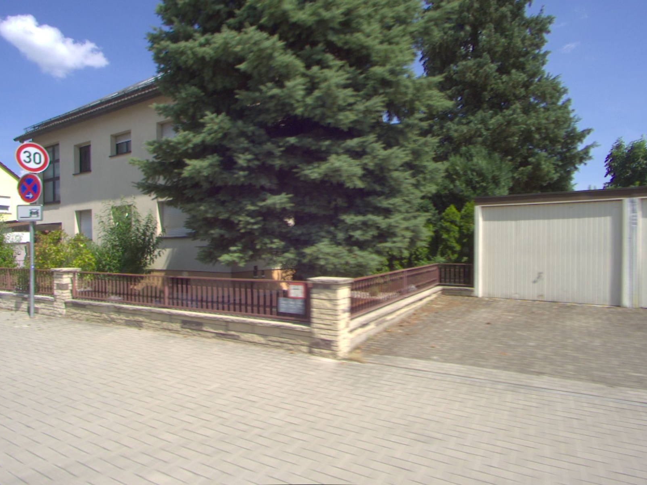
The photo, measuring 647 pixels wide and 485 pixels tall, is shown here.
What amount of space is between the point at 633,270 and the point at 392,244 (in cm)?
517

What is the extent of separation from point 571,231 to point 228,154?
24.4 feet

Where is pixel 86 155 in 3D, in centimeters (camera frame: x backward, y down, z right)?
(-1717, -370, -1047)

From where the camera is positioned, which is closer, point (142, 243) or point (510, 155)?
point (142, 243)

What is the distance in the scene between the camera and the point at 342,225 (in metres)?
6.85

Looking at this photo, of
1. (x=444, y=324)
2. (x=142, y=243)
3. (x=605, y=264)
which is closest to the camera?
(x=444, y=324)

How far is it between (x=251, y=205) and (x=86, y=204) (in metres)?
13.6

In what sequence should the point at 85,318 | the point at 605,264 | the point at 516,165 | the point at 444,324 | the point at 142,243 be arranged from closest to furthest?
the point at 444,324, the point at 85,318, the point at 605,264, the point at 142,243, the point at 516,165

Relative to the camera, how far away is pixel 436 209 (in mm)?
13480

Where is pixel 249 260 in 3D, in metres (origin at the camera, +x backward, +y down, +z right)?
(-6.91, 0.31, -1.31)

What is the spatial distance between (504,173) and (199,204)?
949 centimetres

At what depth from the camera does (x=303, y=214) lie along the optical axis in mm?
6809

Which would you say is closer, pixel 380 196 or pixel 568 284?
pixel 380 196

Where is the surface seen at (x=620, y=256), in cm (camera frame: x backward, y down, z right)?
(-842, 27, 610)

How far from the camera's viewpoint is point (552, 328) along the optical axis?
663cm

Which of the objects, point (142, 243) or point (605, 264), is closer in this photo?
point (605, 264)

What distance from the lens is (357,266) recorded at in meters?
6.48

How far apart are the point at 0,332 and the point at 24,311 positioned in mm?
2263

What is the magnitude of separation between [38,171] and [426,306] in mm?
8766

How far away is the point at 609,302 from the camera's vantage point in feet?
28.0

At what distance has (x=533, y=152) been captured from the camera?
13986mm

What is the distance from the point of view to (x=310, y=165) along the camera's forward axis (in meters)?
6.84

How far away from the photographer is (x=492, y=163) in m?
12.6
